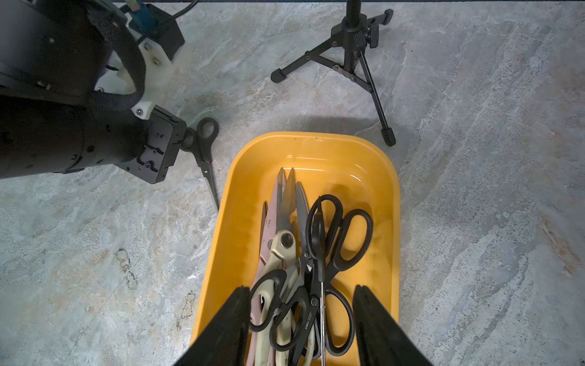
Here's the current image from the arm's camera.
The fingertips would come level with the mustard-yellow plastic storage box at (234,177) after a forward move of 12.5 centimetres.
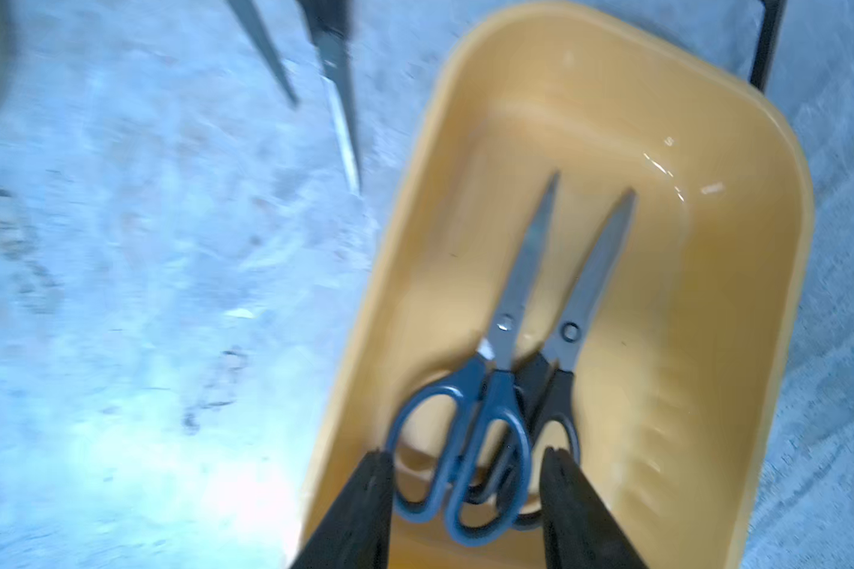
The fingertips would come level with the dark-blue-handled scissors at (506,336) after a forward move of 9.8 centimetres.
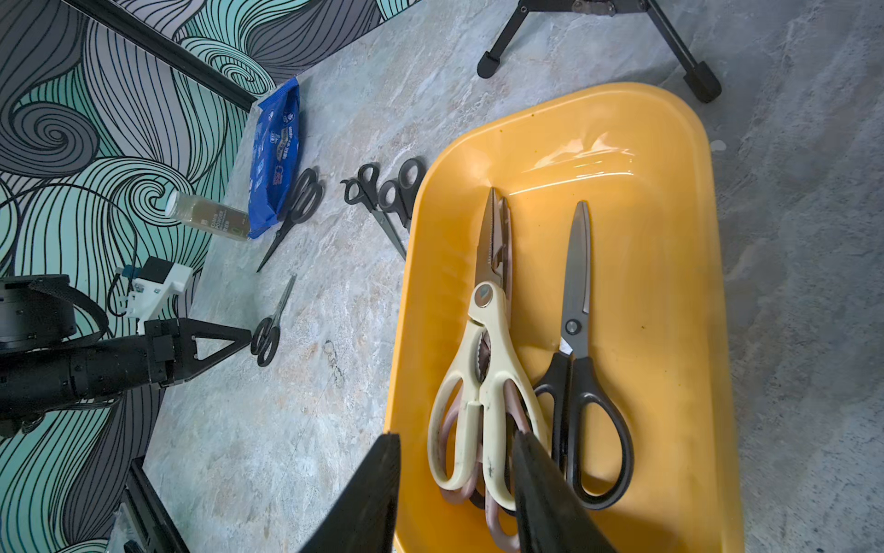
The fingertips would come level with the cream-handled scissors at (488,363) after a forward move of 9.2 centimetres.
